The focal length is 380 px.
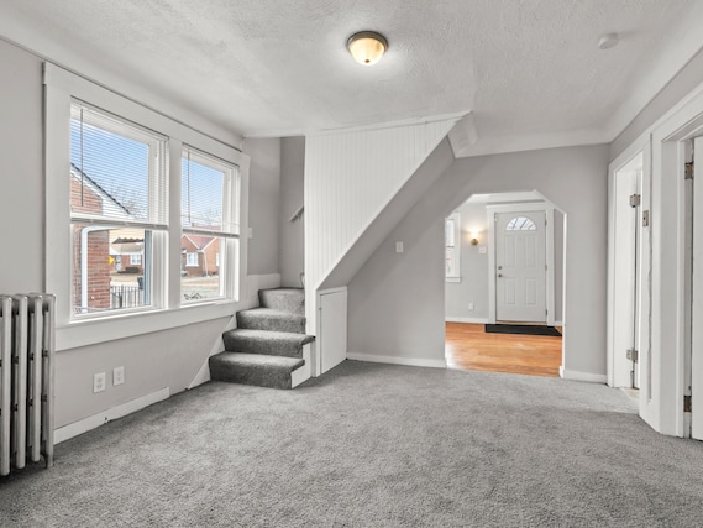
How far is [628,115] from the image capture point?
9.13ft

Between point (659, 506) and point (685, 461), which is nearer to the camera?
point (659, 506)

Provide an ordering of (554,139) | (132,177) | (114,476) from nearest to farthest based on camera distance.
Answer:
(114,476), (132,177), (554,139)

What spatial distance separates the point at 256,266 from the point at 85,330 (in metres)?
1.86

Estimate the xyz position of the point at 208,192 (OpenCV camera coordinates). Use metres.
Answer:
(-1.29, -0.65, 3.47)

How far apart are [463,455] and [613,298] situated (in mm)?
2144

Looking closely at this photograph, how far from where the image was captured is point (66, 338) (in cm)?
228

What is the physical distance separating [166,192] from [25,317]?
1.37m

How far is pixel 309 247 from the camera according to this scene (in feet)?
11.6

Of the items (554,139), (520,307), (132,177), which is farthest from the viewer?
(520,307)

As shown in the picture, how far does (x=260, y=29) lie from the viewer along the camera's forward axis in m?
1.98

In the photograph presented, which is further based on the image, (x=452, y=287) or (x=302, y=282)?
(x=452, y=287)

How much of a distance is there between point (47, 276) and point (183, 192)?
1.22 meters

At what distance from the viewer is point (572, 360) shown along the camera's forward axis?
3.44 metres

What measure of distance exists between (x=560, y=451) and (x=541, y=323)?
4.97 m

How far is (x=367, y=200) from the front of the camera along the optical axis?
10.8 ft

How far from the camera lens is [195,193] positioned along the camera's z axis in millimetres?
3321

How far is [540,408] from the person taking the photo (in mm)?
2733

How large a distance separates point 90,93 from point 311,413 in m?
2.52

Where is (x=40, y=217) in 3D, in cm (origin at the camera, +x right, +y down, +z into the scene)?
(-173, -26, 218)

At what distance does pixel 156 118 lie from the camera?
285cm

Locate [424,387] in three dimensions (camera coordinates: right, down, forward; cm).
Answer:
(63, 106, 322)

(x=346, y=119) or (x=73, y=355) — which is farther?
(x=346, y=119)
